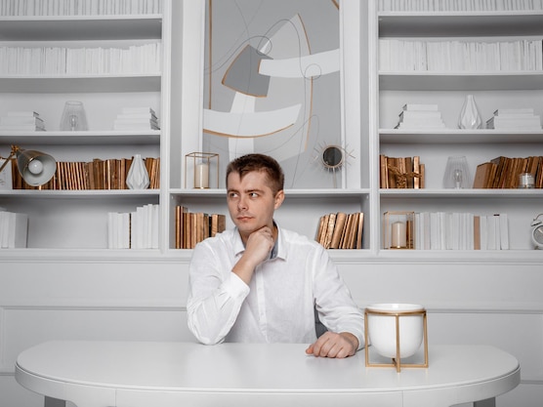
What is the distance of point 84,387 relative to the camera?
1166 mm

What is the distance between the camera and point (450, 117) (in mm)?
3679

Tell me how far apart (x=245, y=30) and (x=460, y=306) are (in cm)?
206

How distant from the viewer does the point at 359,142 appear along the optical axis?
3618 mm

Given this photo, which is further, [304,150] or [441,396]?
[304,150]

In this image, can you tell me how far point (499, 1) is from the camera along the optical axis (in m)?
3.46

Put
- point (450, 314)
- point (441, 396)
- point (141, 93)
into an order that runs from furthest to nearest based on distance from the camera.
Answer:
point (141, 93), point (450, 314), point (441, 396)

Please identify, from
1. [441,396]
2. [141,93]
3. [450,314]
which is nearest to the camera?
[441,396]

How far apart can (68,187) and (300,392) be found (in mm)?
2750

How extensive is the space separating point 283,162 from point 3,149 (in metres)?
1.81

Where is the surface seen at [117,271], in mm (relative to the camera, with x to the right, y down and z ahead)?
(-848, 377, 3276)

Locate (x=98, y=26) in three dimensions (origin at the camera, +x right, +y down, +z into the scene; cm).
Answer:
(-104, -106, 358)

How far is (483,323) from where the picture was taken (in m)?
3.19

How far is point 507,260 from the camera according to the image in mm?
3198

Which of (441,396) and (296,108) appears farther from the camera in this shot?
(296,108)

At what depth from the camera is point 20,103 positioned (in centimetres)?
379

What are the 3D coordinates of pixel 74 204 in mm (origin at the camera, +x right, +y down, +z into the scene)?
(-1245, 6, 3757)

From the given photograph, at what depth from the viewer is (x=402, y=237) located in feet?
11.0

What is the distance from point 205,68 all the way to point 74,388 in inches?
109

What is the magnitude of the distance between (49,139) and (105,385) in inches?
108

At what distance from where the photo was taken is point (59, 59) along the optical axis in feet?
11.6

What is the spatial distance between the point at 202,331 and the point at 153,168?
199 cm
